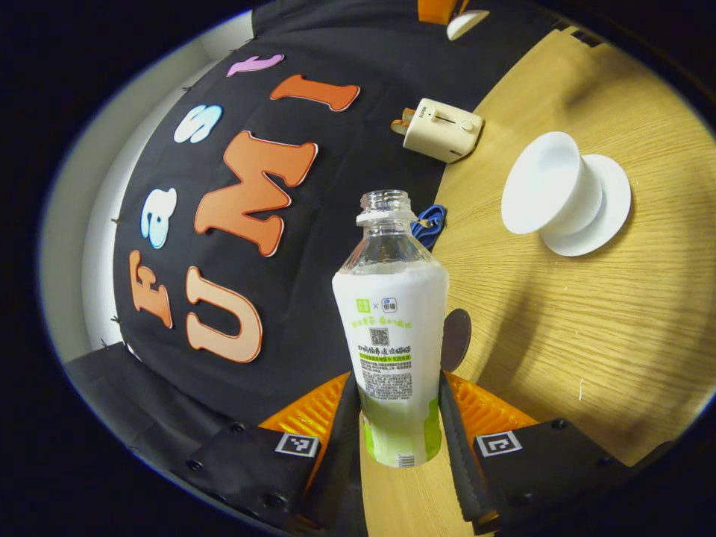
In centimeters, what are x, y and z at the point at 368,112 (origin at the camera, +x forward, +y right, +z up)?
(56.8, 1.0, 52.3)

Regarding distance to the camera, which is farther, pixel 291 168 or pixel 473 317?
pixel 291 168

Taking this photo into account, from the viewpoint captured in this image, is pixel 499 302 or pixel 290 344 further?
pixel 290 344

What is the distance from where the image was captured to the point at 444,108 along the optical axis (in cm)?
36.7

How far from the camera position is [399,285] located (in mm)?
89

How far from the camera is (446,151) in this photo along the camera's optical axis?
0.46 meters

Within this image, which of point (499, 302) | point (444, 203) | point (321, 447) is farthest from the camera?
point (444, 203)

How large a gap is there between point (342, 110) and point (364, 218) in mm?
669

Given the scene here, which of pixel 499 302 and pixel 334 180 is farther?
pixel 334 180

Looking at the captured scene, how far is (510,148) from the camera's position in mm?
236

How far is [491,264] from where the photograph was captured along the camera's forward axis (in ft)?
0.70

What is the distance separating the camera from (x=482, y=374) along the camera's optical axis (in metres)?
0.15

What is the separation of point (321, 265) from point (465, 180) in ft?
1.33

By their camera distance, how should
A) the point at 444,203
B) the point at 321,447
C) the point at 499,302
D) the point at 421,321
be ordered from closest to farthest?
the point at 321,447 < the point at 421,321 < the point at 499,302 < the point at 444,203

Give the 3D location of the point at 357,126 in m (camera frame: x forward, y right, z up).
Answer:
(0.566, -0.018, 0.456)

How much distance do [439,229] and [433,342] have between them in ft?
1.33

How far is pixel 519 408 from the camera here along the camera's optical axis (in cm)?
9.6

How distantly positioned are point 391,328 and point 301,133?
0.66m

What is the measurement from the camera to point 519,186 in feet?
0.38

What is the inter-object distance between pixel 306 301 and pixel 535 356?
56.0 centimetres

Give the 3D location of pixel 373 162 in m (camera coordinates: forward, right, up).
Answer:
(0.575, 0.032, 0.317)

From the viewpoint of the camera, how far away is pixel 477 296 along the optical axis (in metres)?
0.22

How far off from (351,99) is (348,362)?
88.3 centimetres
